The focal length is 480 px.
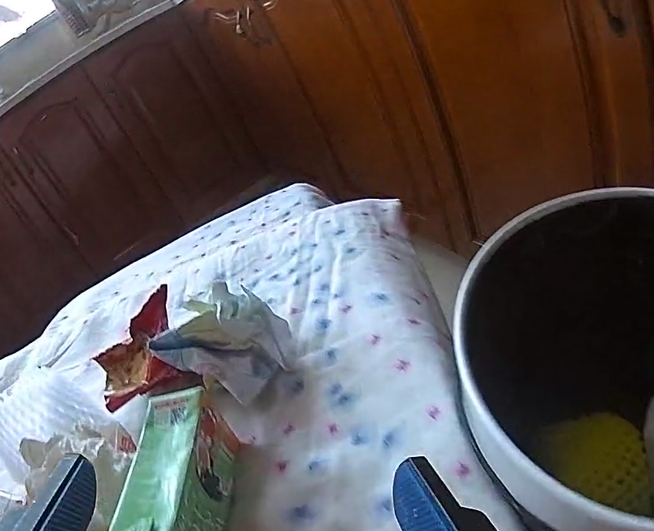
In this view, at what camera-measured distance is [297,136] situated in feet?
4.25

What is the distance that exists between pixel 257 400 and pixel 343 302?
0.08m

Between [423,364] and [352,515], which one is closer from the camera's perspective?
[352,515]

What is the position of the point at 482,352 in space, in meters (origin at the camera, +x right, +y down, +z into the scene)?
(0.073, 0.038, 0.209)

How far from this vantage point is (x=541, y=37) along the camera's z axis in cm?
48.2

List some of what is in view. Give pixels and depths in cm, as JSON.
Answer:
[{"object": "trash bin", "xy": [484, 444], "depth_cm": 17.2}, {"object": "crumpled pale wrapper", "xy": [231, 345], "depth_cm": 25.7}, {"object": "green carton", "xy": [173, 499], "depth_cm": 16.7}]

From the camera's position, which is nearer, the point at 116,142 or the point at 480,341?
the point at 480,341

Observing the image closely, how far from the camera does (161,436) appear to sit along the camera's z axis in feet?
0.65

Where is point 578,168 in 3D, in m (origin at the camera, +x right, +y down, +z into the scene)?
(0.338, -0.137, 0.562)

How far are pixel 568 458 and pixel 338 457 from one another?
155mm

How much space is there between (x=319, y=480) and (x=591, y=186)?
21.58 inches

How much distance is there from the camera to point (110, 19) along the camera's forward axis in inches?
60.71

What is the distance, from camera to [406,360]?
0.779ft

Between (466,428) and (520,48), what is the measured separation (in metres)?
0.51

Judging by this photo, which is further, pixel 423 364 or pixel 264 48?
pixel 264 48

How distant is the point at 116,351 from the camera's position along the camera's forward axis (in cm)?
28.5

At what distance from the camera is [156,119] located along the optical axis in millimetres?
1438

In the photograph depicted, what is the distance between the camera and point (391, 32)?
2.321ft
